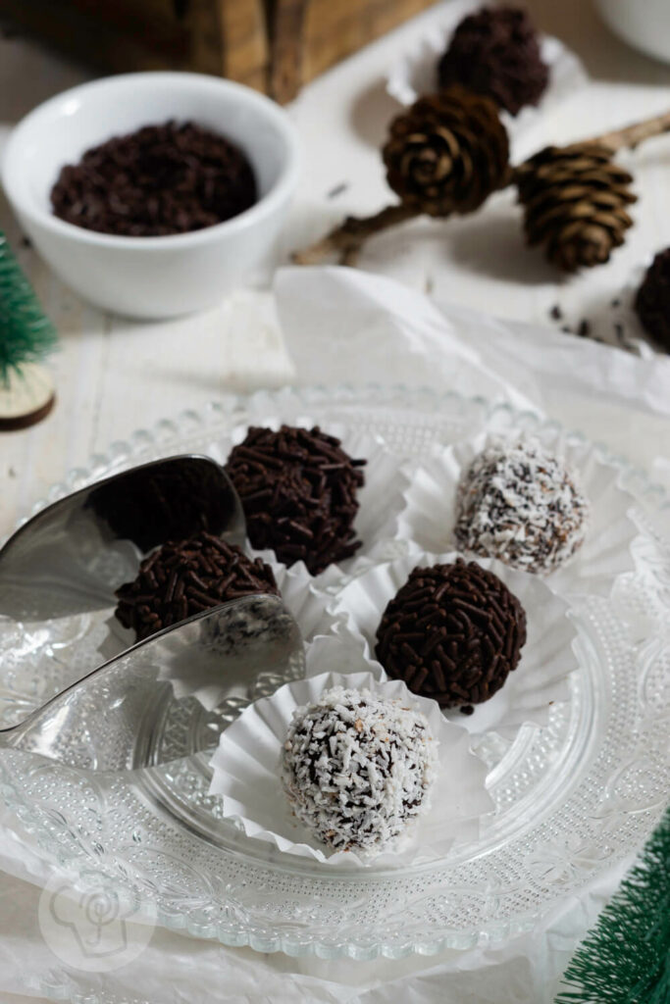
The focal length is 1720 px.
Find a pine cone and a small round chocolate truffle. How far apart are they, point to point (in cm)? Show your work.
Pine cone: pixel (447, 153), depth: about 50.6 cm
Small round chocolate truffle: pixel (359, 769), depth: about 33.5 cm
Offset across the image: about 15.7 cm
Depth offset = 50.6 - 33.5 = 17.1 cm
Total distance = sqrt(offset across the image^2 + depth offset^2) = sqrt(15.7^2 + 17.1^2) = 23.2 cm
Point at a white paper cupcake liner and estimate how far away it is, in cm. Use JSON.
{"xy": [273, 806], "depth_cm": 35.0}
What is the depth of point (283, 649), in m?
0.367
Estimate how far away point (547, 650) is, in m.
0.375
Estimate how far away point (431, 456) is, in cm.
41.3
